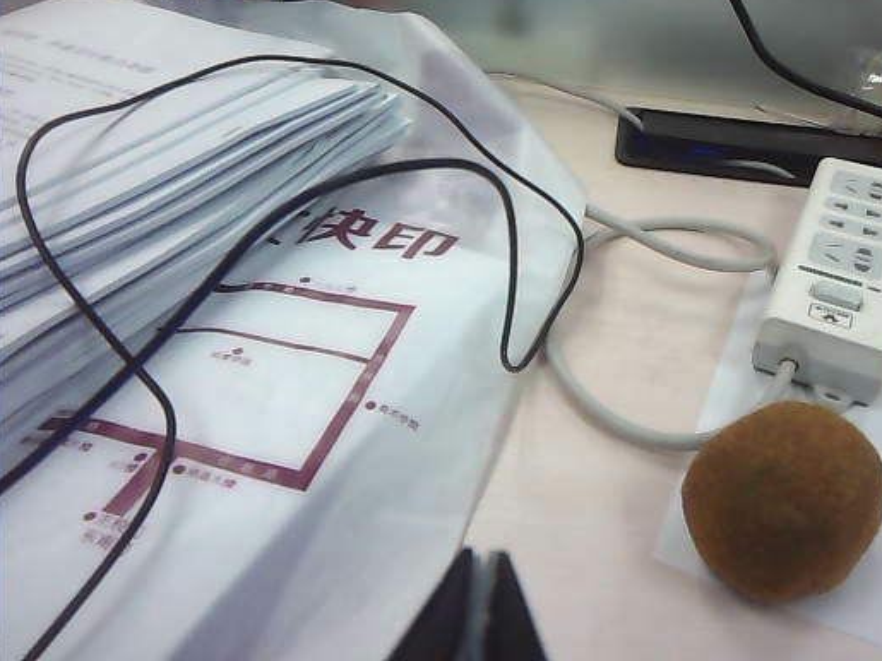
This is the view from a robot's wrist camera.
Operator: Tool tip moves 9 inches along its heading. Still short of the kiwi at 786,490 afterwards?
Robot: no
Operator: how far in front of the tool tip is the white power strip, along the approach
In inches, please. No need to be exact. Say it as you would aloud.
Robot: nine inches
Operator: Do you need to move left to be aligned with the white power strip?
Robot: no
